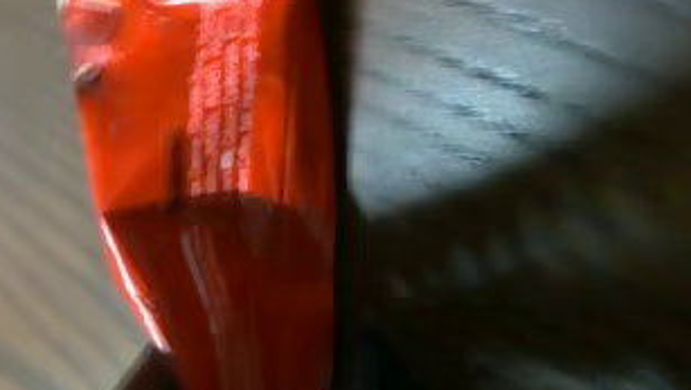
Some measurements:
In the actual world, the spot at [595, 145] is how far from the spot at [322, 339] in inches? 1.6
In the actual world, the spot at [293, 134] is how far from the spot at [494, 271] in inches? 1.1
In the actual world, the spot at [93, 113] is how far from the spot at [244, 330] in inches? 1.2
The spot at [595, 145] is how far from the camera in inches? 2.9
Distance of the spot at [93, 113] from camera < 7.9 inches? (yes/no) Yes
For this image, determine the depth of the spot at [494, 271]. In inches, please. 3.3
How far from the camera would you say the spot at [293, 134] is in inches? 3.3
